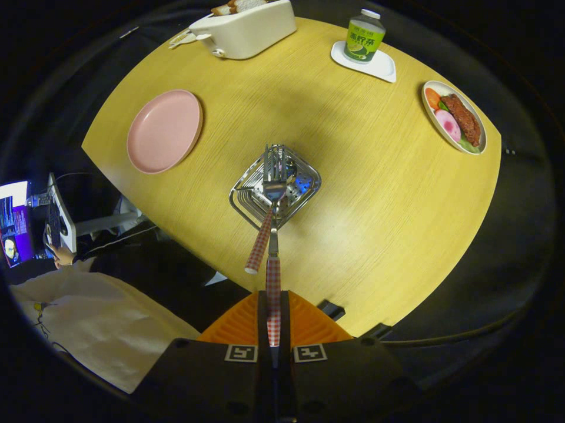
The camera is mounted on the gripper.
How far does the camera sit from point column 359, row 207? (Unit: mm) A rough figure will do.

Maybe 302 mm.

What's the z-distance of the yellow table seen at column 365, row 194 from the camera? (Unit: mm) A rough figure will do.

Around 299 mm.

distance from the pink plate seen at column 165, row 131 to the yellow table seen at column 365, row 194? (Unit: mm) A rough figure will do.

My estimate is 412 mm.

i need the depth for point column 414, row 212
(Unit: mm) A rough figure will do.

Point column 414, row 212 sits about 293 mm away.

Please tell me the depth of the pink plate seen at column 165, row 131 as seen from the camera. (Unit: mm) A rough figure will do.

The depth is 315 mm.

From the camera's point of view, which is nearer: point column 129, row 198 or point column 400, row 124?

The nearer one is point column 400, row 124.

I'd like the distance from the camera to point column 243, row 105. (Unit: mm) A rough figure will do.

Around 301 mm.

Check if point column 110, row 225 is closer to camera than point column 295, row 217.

no

